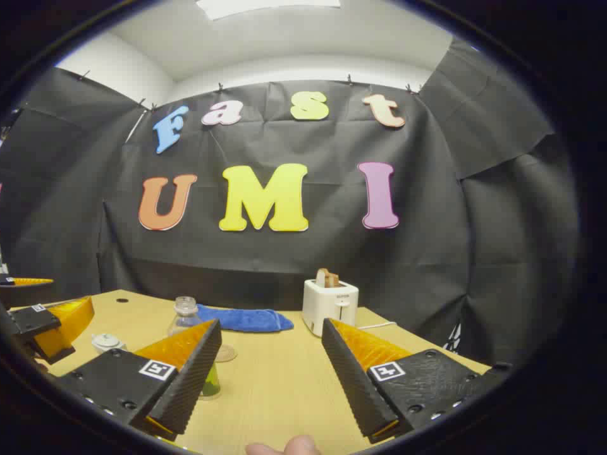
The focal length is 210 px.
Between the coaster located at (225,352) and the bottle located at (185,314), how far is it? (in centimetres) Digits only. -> 27.3
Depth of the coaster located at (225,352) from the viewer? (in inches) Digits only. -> 14.4
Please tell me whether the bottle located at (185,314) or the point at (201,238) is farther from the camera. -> point at (201,238)
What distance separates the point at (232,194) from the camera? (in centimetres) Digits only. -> 78.9
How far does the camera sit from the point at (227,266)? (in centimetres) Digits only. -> 71.1
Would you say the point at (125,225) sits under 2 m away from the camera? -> Yes
